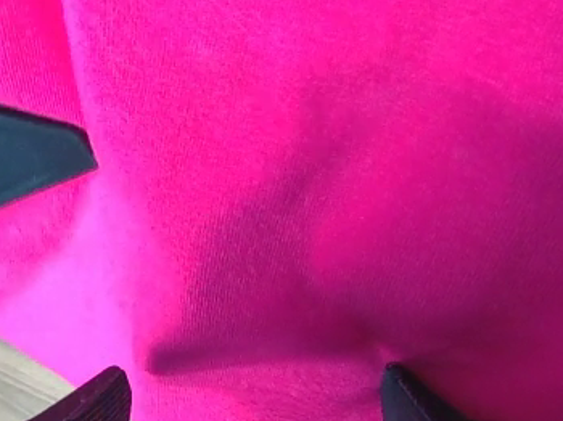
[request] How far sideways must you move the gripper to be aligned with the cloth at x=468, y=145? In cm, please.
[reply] 3.8 right
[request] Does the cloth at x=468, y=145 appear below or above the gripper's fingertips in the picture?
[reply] above
